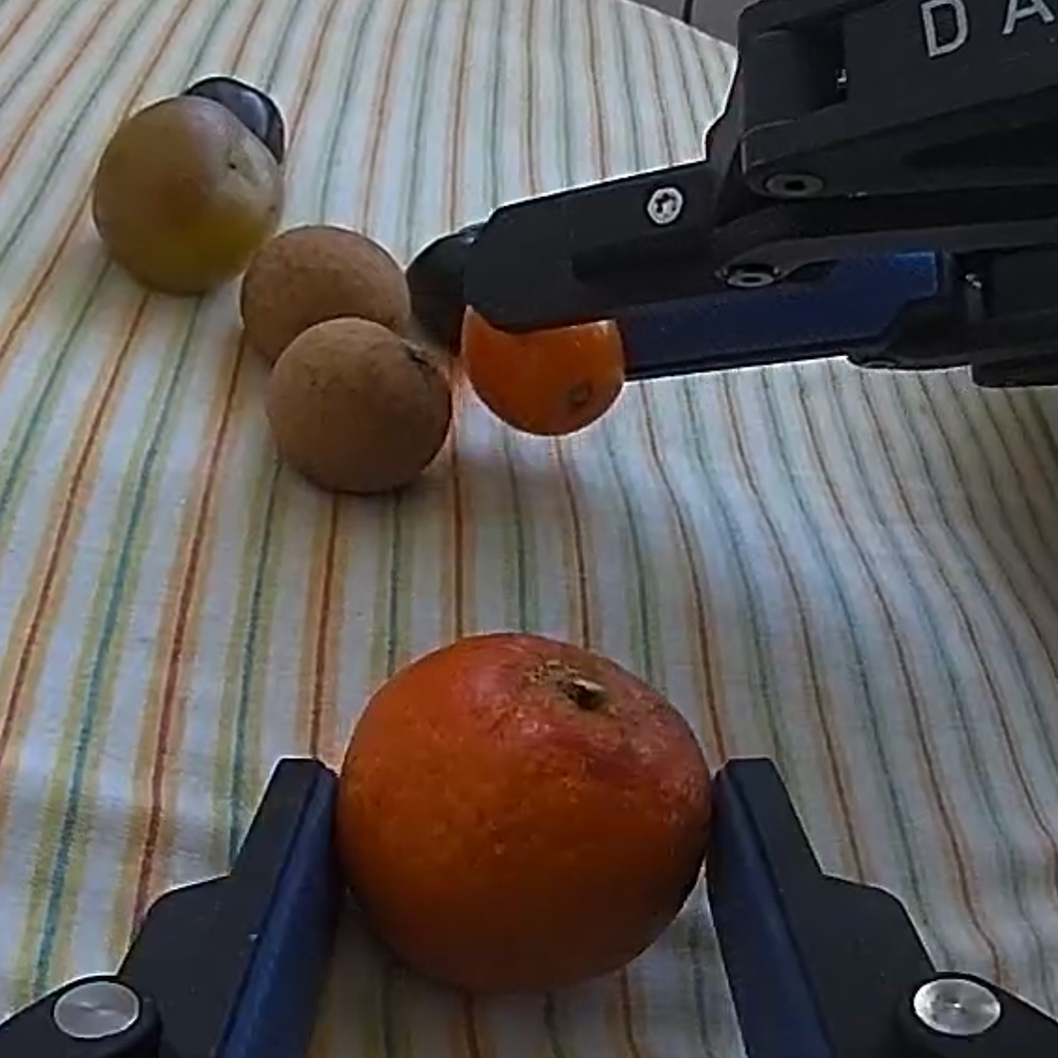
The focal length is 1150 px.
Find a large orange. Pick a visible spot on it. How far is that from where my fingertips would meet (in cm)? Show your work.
Where the fingertips would meet: pixel (530, 792), depth: about 13.1 cm
Large orange: pixel (523, 791), depth: about 10.4 cm
Ahead = object depth - fingertip depth = 10.4 - 13.1 = -2.7 cm
Right of the fingertips: about -0.1 cm
Down from the fingertips: about -0.7 cm
Total distance = sqrt(ahead^2 + right^2 + down^2) = sqrt((-2.7)^2 + (-0.1)^2 + (-0.7)^2) = 2.8 cm
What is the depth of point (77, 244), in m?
0.193
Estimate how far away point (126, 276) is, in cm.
19.1
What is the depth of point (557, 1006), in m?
0.122
